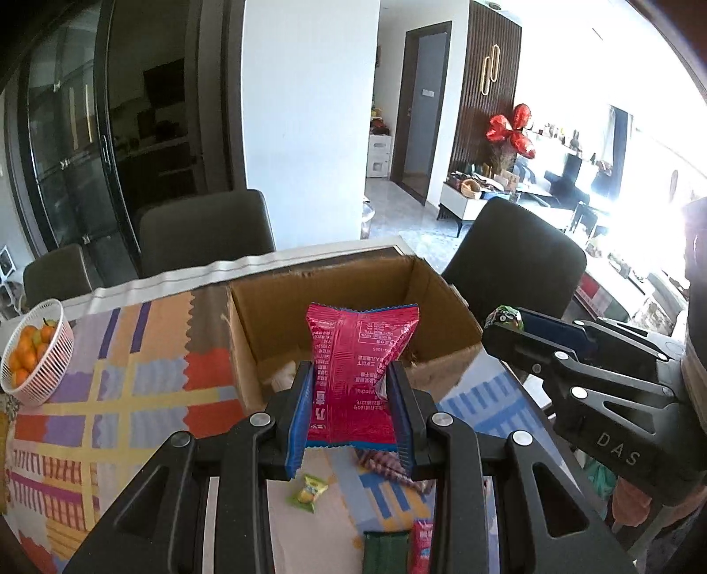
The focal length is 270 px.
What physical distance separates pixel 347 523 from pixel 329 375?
0.240 m

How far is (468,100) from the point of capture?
1.728 metres

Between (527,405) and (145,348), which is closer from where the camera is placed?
(527,405)

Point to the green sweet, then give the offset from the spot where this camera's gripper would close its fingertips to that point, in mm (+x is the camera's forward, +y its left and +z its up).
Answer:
[508,316], offset (4, -90, 26)

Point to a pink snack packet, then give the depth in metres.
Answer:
(358, 367), 0.117 metres

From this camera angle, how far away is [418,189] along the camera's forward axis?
305.8cm

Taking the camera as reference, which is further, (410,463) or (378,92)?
(378,92)

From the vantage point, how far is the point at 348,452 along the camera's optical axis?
11.51 inches

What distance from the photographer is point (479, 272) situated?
29.60 inches

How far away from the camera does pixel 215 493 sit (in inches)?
8.91

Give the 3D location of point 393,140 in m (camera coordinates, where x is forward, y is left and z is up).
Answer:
(3.016, -0.554, 2.051)

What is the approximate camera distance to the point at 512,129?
187.1 cm

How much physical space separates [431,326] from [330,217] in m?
1.198

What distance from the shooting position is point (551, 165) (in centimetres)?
245.4

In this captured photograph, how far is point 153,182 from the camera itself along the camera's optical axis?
2330mm

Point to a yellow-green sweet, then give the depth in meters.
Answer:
(307, 492), 0.239 meters

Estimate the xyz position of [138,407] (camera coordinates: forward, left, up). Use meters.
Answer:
(0.290, 0.317, -0.161)

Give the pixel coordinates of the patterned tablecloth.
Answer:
(111,398)

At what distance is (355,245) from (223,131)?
3.207 ft

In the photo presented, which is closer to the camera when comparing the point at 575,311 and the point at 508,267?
the point at 508,267

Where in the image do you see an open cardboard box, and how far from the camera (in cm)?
[446,367], 23.7 cm

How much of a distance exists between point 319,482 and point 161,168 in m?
3.393
